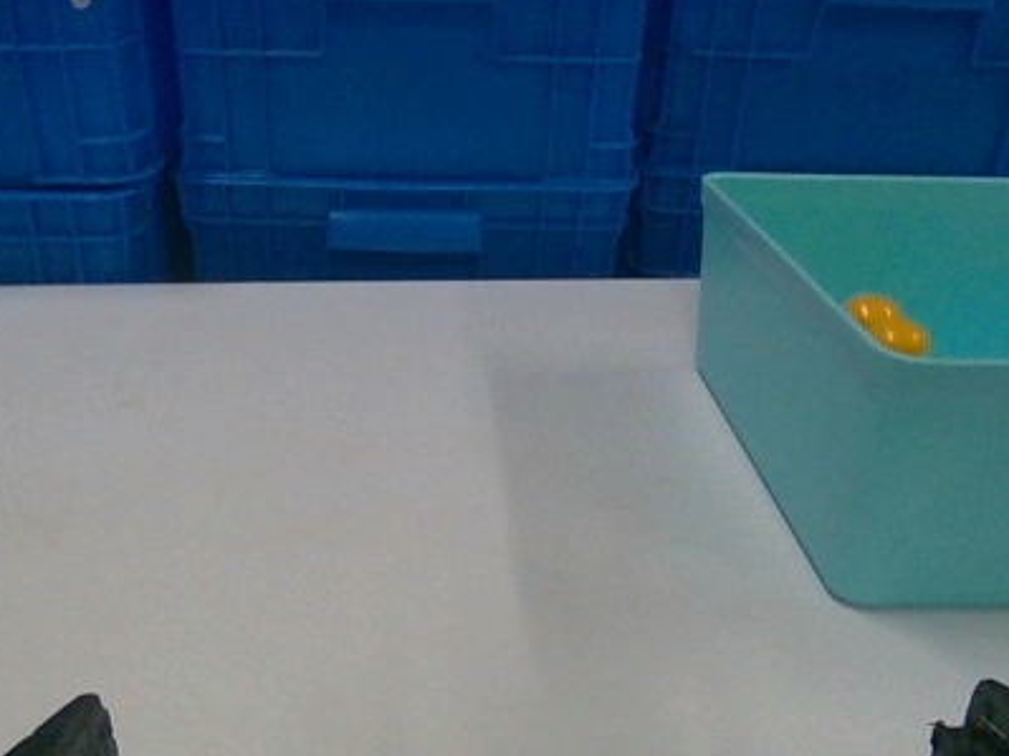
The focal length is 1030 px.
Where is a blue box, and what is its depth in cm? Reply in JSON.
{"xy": [446, 36], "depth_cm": 62.9}
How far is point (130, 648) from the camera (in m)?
0.346
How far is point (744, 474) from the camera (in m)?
0.454
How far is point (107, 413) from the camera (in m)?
0.497
